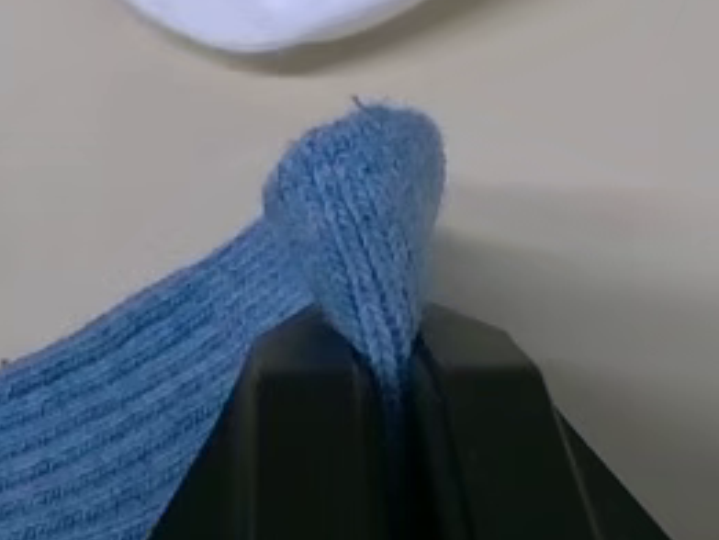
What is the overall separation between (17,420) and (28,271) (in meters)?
0.033

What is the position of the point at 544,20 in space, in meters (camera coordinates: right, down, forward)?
(0.025, -0.033, 0.146)

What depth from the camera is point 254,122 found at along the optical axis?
14.6 centimetres

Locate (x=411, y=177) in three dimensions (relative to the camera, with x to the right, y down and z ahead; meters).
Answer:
(0.004, -0.008, 0.093)

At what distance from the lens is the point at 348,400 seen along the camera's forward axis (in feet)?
0.238

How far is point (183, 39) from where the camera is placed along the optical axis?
0.155 meters

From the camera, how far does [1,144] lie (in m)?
0.151

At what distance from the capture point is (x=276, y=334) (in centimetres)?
8.2

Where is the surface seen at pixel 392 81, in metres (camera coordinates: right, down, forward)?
(0.004, -0.025, 0.146)

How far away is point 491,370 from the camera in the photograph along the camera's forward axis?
0.246 feet

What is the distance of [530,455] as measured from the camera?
0.070 metres

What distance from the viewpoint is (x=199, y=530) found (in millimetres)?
67

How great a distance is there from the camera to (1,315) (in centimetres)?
13.4
